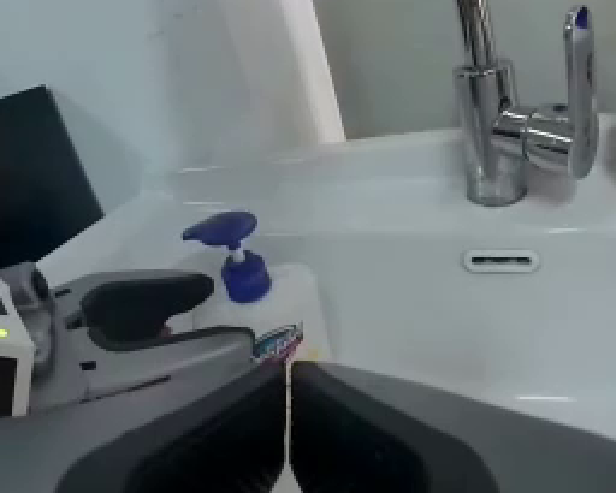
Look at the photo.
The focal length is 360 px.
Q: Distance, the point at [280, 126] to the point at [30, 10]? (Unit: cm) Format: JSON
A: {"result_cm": 58.2}
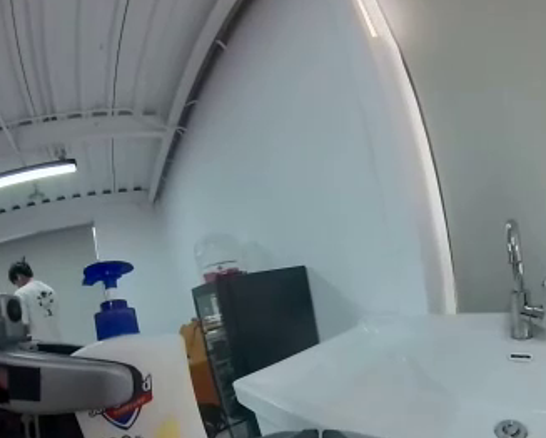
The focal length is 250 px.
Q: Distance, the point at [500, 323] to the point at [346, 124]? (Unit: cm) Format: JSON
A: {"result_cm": 76.6}
